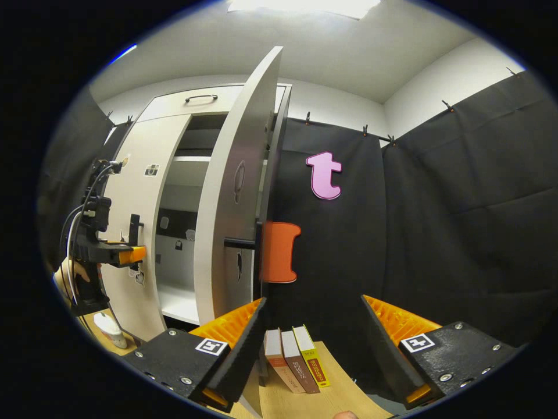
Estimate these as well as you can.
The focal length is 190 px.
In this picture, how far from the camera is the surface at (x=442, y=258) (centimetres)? 50.5
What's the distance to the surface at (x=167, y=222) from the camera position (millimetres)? 675
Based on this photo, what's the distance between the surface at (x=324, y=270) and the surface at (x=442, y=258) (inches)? 21.4
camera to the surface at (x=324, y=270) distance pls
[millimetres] 804
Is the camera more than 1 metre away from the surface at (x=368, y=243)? no
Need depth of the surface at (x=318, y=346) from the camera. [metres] 0.637
